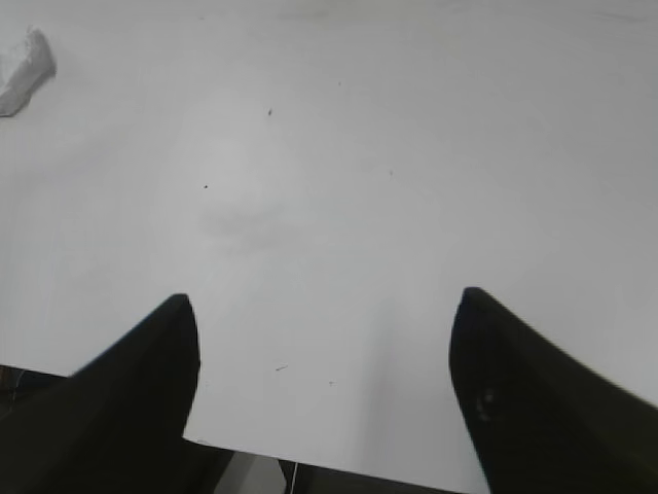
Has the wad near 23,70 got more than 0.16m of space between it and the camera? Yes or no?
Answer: Yes.
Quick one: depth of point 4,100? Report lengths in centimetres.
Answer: It's roughly 32.8cm from the lens.
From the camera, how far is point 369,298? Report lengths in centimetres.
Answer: It's roughly 32.1cm from the lens.
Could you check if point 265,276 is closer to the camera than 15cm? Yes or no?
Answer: No.
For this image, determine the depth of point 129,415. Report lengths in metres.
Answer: 0.082m.
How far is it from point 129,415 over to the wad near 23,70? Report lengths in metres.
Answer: They're about 0.321m apart.
